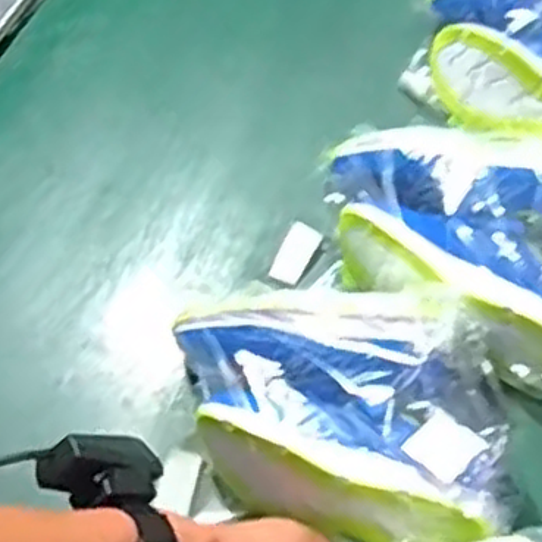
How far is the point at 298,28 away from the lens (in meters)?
0.96

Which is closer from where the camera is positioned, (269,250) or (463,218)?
(463,218)

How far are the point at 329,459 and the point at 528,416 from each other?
17.1cm

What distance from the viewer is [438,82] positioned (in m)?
0.89

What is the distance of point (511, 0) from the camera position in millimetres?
863

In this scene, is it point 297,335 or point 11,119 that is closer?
point 297,335

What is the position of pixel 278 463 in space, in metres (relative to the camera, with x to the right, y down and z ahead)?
(0.005, 0.133, 0.664)

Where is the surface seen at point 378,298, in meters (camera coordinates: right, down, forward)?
(0.079, 0.020, 0.701)

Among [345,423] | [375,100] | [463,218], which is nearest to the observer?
[345,423]

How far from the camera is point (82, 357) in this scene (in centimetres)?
79.4

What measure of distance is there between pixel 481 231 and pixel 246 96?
0.30 m

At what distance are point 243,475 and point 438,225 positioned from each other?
24.3cm

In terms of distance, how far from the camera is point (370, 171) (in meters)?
0.79

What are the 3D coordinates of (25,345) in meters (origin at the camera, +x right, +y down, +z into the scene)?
(-0.209, 0.063, 0.804)

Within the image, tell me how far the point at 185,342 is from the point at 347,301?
128 millimetres

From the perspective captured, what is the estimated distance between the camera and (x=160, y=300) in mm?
807

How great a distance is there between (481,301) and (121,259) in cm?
32.2

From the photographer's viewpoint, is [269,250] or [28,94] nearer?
[269,250]

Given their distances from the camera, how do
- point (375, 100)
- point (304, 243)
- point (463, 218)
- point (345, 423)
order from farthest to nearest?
1. point (375, 100)
2. point (304, 243)
3. point (463, 218)
4. point (345, 423)

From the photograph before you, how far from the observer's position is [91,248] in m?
0.84

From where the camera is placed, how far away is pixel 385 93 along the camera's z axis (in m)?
0.91

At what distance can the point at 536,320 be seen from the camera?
69.1 cm

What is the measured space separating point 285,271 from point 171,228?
0.369 ft
